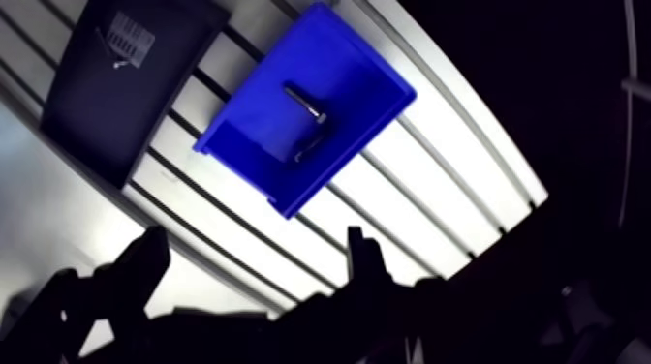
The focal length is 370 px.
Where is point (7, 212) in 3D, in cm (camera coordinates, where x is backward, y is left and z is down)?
(-38.5, 44.5, 2.9)

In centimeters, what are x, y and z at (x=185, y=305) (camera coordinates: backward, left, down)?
(-45.2, 18.0, 15.0)

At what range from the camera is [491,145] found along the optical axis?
0.368 m

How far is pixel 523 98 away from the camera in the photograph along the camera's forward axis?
4.012 feet

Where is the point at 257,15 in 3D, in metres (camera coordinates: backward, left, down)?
(-0.301, 0.057, -0.157)

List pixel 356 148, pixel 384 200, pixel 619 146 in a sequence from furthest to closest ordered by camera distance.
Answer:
pixel 619 146, pixel 384 200, pixel 356 148

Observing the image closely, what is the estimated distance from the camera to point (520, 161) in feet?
1.210

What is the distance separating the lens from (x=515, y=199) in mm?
391

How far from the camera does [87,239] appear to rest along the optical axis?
0.404m

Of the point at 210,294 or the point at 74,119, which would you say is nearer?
the point at 74,119

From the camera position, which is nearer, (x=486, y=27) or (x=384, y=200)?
(x=384, y=200)

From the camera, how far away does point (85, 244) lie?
0.407 metres

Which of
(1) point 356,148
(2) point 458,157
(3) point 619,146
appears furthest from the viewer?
(3) point 619,146

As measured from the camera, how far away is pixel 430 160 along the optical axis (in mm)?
368

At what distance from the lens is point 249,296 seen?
44.9cm

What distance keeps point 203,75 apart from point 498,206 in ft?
1.145

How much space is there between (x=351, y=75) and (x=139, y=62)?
0.204 meters

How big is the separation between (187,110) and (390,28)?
0.688 ft

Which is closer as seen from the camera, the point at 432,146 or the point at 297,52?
the point at 297,52

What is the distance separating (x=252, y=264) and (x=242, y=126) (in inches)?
6.79

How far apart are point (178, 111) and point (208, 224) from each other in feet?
0.434

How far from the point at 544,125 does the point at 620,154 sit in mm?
551

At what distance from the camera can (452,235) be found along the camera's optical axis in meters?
0.426
